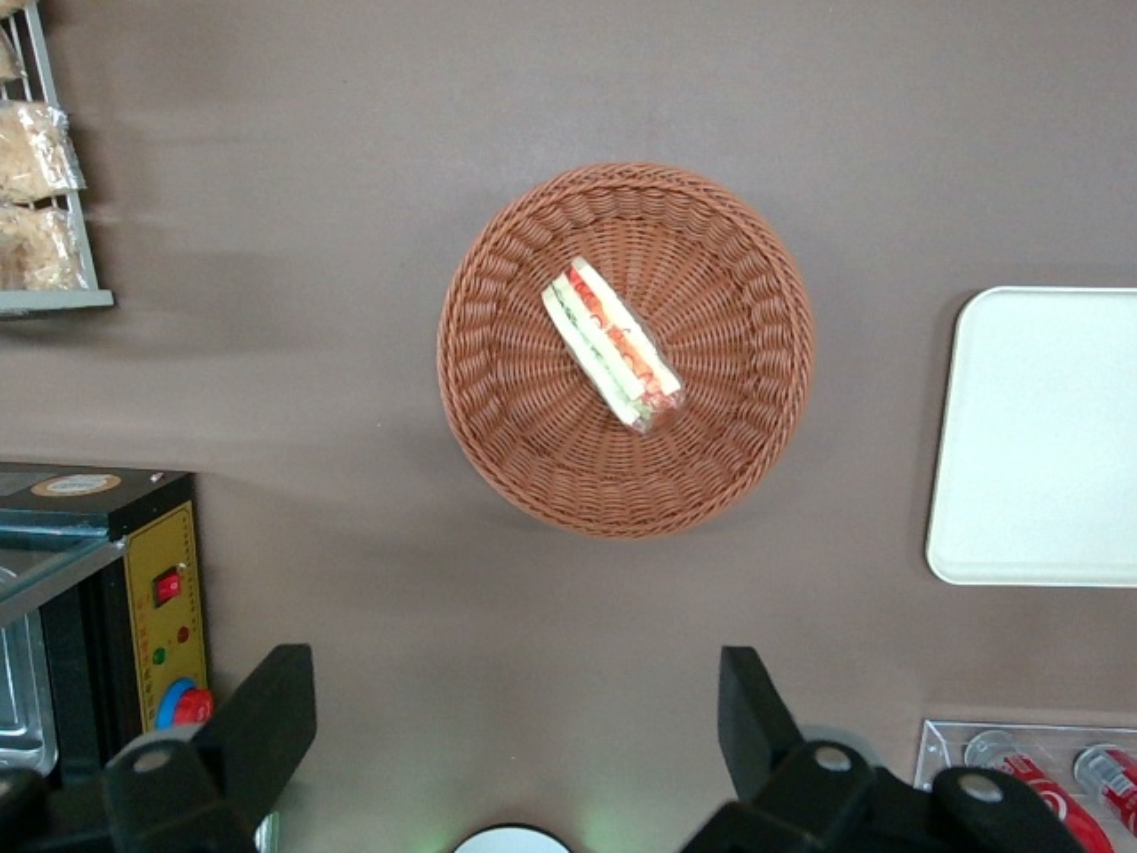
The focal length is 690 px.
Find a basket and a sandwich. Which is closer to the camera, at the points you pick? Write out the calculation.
Basket: pixel (482, 391), depth ≈ 57.3 cm
Sandwich: pixel (613, 347), depth ≈ 49.0 cm
Depths: 49.0 < 57.3
Closer to the camera: sandwich
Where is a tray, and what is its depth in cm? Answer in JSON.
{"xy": [1049, 438], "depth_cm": 59.7}
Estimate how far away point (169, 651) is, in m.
0.589
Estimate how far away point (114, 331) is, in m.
0.595
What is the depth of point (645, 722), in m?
0.670
